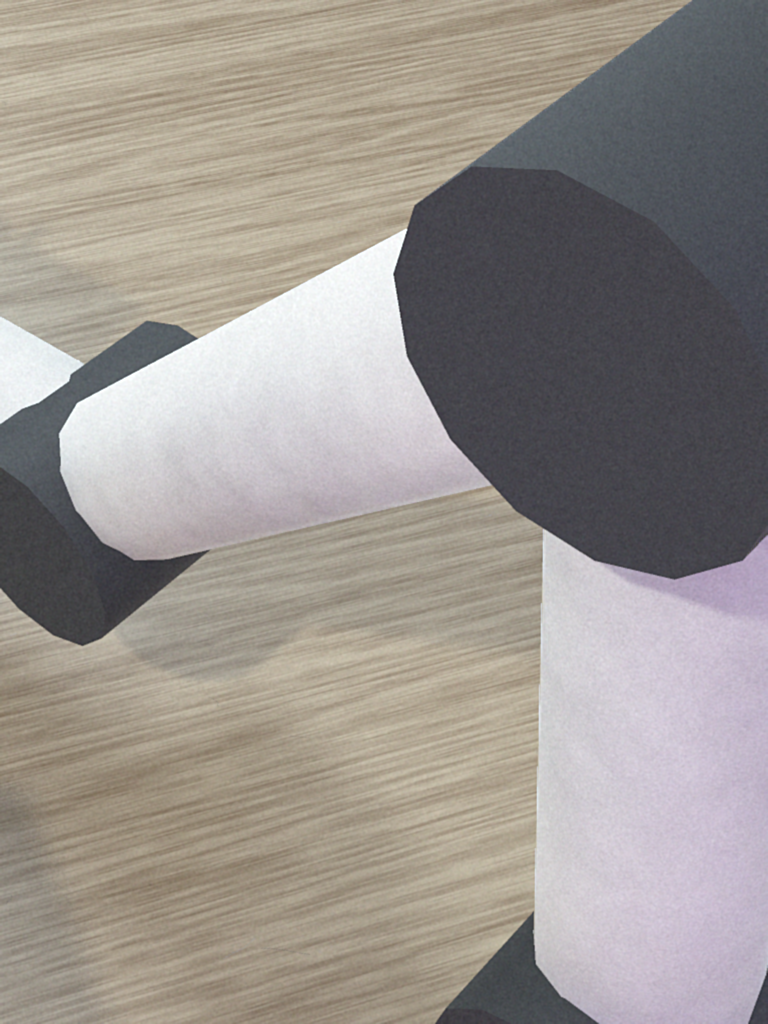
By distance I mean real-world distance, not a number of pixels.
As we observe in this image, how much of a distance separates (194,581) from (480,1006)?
0.958ft

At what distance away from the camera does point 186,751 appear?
2.144 ft

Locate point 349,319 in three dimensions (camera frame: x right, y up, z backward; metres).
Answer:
(-0.007, 0.039, -0.373)

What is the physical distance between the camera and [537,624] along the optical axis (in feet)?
2.279

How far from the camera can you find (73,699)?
0.667 m

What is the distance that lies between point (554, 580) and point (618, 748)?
0.037 metres

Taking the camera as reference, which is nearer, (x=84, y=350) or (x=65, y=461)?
(x=65, y=461)

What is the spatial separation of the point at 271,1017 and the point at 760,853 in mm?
245

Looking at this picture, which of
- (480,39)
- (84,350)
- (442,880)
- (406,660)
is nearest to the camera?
(442,880)

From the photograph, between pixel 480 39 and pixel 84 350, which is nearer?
pixel 84 350

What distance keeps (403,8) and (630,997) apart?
2.167 ft

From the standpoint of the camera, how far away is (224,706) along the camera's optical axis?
66.7 cm

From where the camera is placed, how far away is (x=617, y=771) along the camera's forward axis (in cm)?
36.5

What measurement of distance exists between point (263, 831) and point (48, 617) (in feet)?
0.345

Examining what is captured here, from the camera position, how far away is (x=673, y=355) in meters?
0.268

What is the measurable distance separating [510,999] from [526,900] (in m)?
0.175

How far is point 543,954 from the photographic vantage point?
44.1 centimetres

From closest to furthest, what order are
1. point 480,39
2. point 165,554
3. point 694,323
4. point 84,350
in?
point 694,323, point 165,554, point 84,350, point 480,39

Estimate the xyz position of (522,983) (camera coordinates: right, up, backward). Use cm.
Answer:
(3.3, -11.3, -44.6)

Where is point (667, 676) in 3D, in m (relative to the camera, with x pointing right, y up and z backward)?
(0.052, -0.030, -0.340)

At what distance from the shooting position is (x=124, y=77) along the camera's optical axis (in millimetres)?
920

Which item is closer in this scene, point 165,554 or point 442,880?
point 165,554

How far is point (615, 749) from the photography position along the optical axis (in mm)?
361
